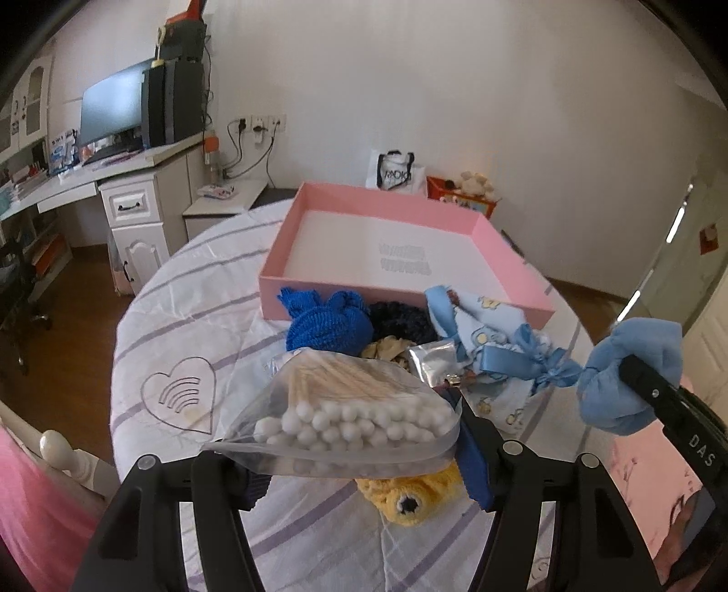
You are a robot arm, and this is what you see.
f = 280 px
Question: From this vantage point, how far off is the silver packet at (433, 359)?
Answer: About 22.3 cm

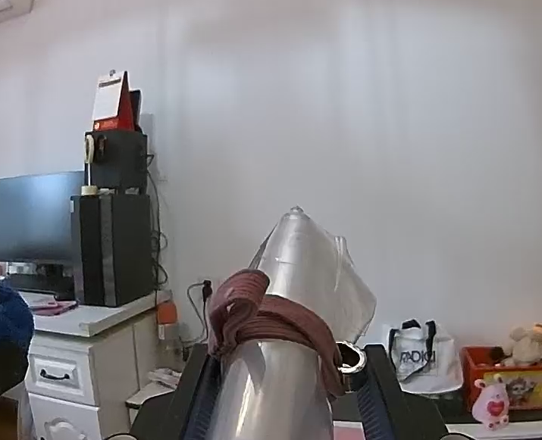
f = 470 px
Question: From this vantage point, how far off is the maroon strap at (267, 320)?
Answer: About 10.8 cm

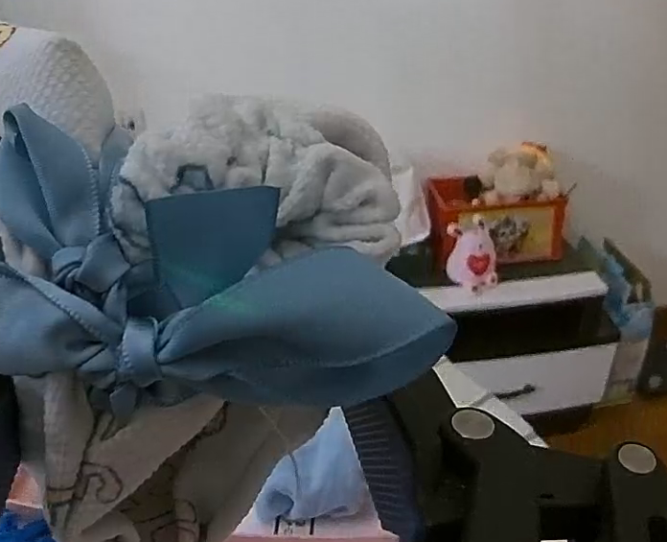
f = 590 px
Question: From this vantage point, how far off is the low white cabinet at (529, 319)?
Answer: About 147.5 cm

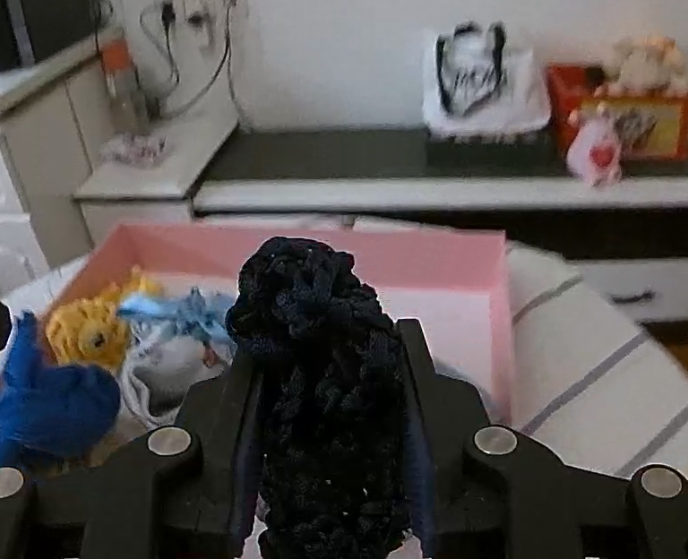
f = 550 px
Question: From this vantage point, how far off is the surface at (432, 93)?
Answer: About 126.4 cm

